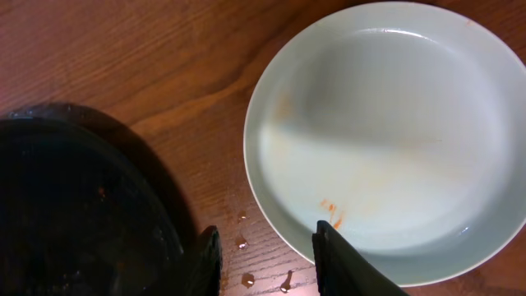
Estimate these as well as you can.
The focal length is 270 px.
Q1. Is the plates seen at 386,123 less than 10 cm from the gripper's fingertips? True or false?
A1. false

